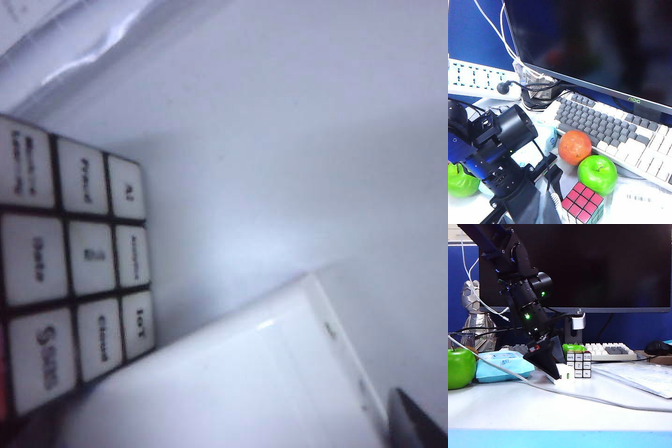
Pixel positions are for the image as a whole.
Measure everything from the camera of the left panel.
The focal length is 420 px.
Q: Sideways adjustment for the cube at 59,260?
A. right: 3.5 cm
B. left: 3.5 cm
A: B. left: 3.5 cm
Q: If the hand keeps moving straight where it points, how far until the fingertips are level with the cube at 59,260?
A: 1.2 cm
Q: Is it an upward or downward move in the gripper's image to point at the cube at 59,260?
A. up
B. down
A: A. up
